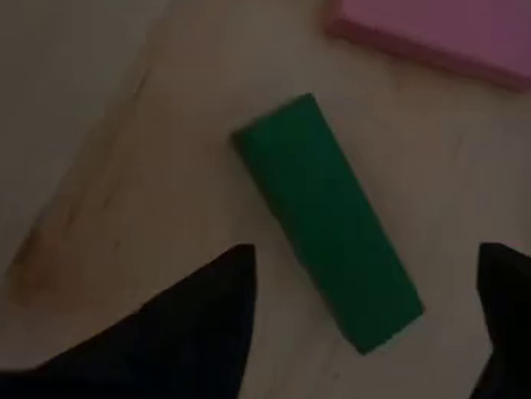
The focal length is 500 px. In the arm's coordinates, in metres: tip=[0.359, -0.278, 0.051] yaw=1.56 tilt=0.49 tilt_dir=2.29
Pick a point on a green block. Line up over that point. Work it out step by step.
Green block: at (325, 221)
Where the gripper would land: (317, 243)
Offset right in the picture ≈ 0.002 m
Offset up in the picture ≈ 0.006 m
Picture right, in the arm's axes = (cos(yaw), sin(yaw)) = (cos(1.56), sin(1.56)) = (0.011, 1.000)
Picture up, in the arm's axes = (-sin(yaw), cos(yaw)) = (-1.000, 0.011)
Move = offset right × picture right + offset up × picture up = 0.002 × (0.011, 1.000) + 0.006 × (-1.000, 0.011) = (-0.006, 0.002) m
Target = tip + move = (0.359, -0.278) + (-0.006, 0.002) = (0.353, -0.276) m
Length of the move = √((-0.006)² + 0.002²) = 0.006 m
Lined up before the move (within 0.02 m)? 0.006 < 0.02, so yes
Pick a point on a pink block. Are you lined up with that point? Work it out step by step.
Pink block: at (444, 16)
Where the gripper would land: (317, 243)
Offset right in the picture ≈ 0.042 m
Offset up in the picture ≈ 0.067 m
Picture right, in the arm's axes = (cos(yaw), sin(yaw)) = (cos(1.56), sin(1.56)) = (0.011, 1.000)
Picture up, in the arm's axes = (-sin(yaw), cos(yaw)) = (-1.000, 0.011)
Move = offset right × picture right + offset up × picture up = 0.042 × (0.011, 1.000) + 0.067 × (-1.000, 0.011) = (-0.067, 0.043) m
Target = tip + move = (0.359, -0.278) + (-0.067, 0.043) = (0.292, -0.235) m
Length of the move = √((-0.067)² + 0.043²) = 0.080 m
Lined up (within 0.02 m)? 0.080 ≥ 0.02, so no
